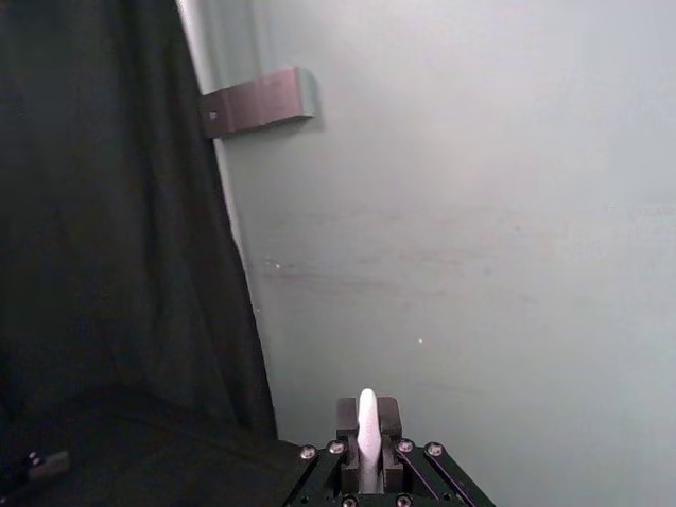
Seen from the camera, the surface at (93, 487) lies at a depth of 56.5 cm.
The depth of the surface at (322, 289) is 88.5 cm.
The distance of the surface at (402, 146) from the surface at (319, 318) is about 40.6 cm.
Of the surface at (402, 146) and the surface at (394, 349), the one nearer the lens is the surface at (402, 146).
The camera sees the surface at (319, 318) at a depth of 90.8 cm.
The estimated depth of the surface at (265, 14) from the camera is 78.7 cm.
